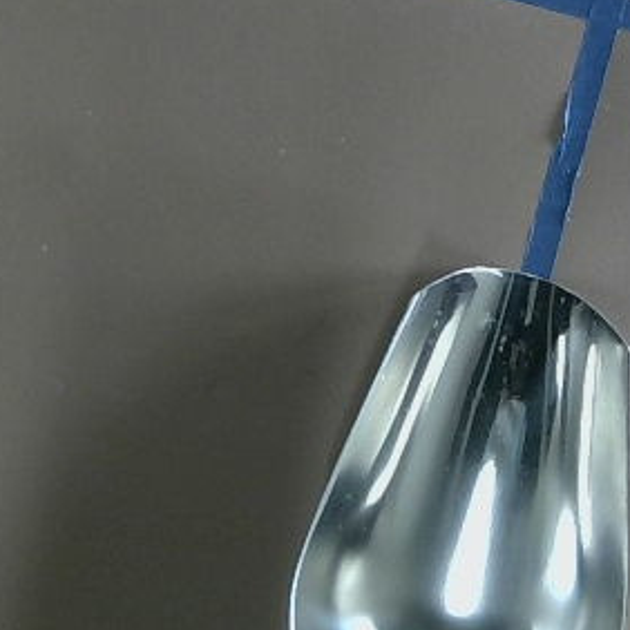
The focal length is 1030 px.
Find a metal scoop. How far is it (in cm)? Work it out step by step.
Location: (461, 575)
Edges: (316, 513), (628, 513)
Size in pixels = 628 − 316 = 312 px
Real size ≈ 9.8 cm
Distance = focal length × real size / size in pixels = 1030 × 9.8 / 312 = 32.4 cm
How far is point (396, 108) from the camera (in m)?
0.336
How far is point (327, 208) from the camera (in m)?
0.337
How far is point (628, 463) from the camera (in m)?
0.332
